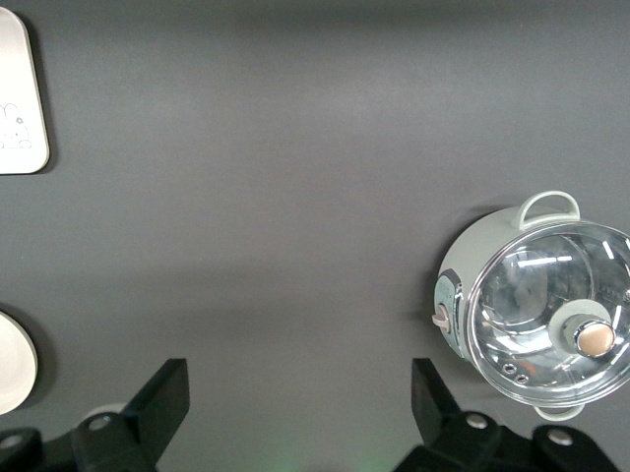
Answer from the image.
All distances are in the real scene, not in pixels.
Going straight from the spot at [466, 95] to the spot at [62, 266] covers 657 mm.
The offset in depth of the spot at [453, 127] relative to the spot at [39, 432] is -109 mm.
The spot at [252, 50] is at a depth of 522 mm.
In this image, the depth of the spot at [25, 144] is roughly 549 mm.
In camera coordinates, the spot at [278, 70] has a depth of 527 mm.
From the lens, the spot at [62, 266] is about 590 mm away.
